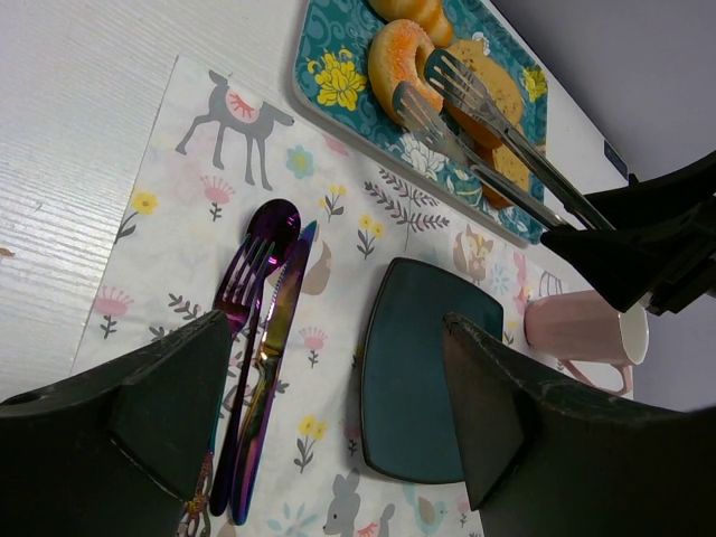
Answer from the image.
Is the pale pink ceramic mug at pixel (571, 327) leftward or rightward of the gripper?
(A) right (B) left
(A) right
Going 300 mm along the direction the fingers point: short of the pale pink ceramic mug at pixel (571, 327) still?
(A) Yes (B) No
(B) No
